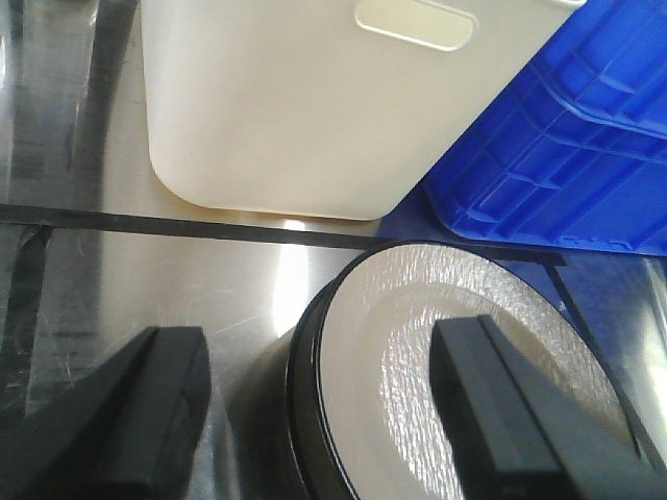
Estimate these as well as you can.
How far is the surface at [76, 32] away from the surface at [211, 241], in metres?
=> 0.273
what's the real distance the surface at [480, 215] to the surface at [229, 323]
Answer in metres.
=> 0.260
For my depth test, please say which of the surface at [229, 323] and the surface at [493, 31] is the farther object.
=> surface at [229, 323]
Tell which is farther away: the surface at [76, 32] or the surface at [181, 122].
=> surface at [76, 32]
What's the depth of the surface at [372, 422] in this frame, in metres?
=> 0.291
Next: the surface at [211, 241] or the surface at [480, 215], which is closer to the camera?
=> surface at [211, 241]
